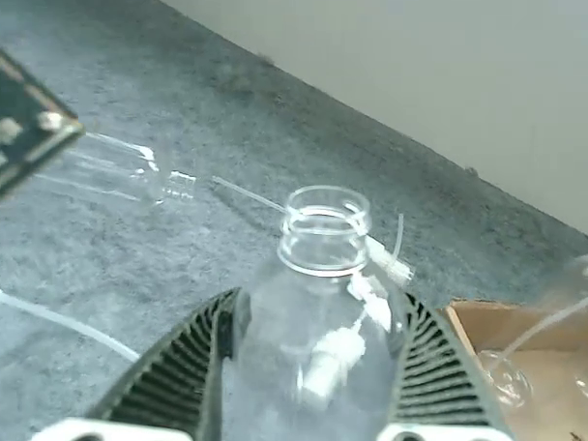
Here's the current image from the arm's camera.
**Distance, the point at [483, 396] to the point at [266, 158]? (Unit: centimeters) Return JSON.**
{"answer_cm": 28.1}

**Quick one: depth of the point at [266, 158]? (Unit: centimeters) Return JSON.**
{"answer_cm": 34.4}

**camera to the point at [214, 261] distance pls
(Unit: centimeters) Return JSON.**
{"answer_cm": 25.2}

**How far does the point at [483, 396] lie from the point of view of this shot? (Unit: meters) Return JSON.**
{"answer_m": 0.082}

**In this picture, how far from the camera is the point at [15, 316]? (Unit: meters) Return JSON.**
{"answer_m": 0.198}

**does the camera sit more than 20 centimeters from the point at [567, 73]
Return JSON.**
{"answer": true}

